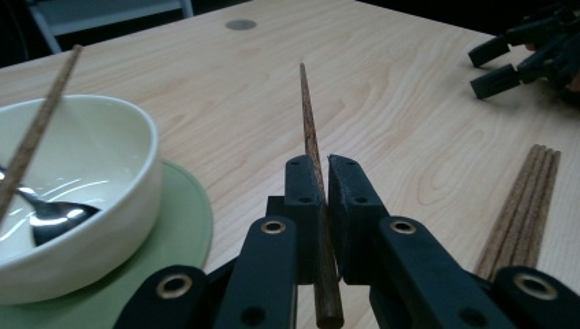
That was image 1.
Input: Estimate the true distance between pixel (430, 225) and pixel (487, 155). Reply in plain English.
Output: It's about 10.9 centimetres.
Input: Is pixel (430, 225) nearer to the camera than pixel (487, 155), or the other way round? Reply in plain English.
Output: Pixel (430, 225) is closer to the camera.
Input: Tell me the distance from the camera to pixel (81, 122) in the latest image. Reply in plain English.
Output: The camera is 18.9 centimetres from pixel (81, 122) in the latest image.
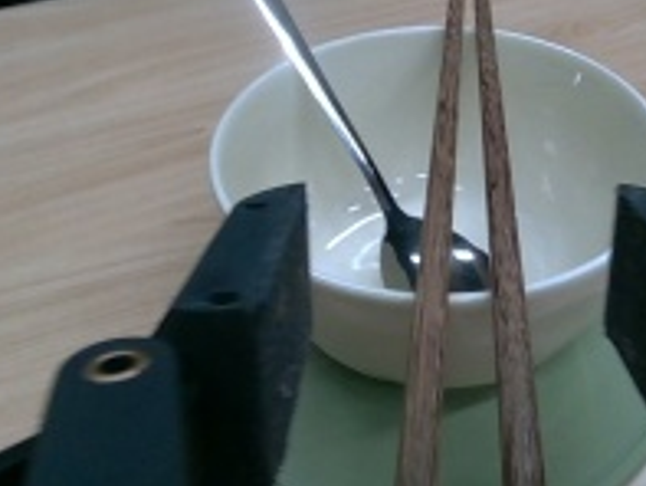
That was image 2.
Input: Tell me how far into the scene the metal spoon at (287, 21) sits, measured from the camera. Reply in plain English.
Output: The metal spoon at (287, 21) sits about 22.0 centimetres away.
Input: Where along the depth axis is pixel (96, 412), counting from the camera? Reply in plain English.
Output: The camera is 6.5 centimetres from pixel (96, 412).
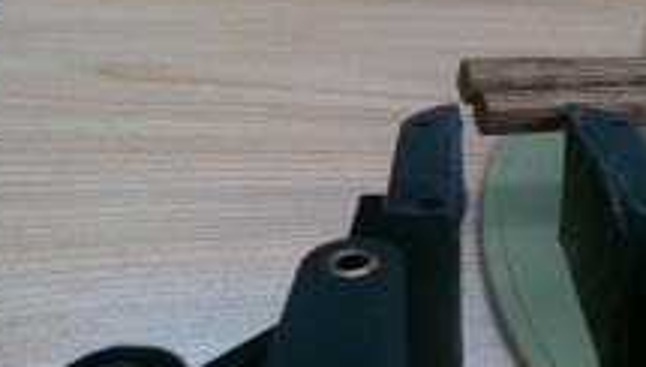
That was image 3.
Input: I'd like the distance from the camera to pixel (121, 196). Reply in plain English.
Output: Roughly 18.1 centimetres.
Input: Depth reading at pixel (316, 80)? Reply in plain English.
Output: Roughly 21.1 centimetres from the viewpoint.
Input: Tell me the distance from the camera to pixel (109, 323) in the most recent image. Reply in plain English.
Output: About 15.9 centimetres from the camera.
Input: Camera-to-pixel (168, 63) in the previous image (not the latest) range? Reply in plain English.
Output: About 36.7 centimetres from the camera.
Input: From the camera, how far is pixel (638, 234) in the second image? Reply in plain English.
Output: Depth: 8.9 centimetres.
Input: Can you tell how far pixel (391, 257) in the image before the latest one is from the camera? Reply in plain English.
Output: Estimated at 21.1 centimetres.
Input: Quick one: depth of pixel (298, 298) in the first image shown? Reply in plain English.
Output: Roughly 16.8 centimetres.
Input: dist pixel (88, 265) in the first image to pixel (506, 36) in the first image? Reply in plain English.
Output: Straight line: 45.3 centimetres.
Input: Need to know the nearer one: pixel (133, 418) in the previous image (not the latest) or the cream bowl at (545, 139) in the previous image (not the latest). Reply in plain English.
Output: Pixel (133, 418) in the previous image (not the latest), it seems.
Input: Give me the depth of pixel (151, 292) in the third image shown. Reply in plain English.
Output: Its depth is about 16.4 centimetres.
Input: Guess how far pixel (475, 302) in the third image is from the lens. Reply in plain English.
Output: It's about 16.4 centimetres away.
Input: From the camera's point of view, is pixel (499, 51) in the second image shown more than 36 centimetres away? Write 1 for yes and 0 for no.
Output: 0
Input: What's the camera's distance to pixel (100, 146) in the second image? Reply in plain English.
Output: The camera is 31.9 centimetres from pixel (100, 146) in the second image.
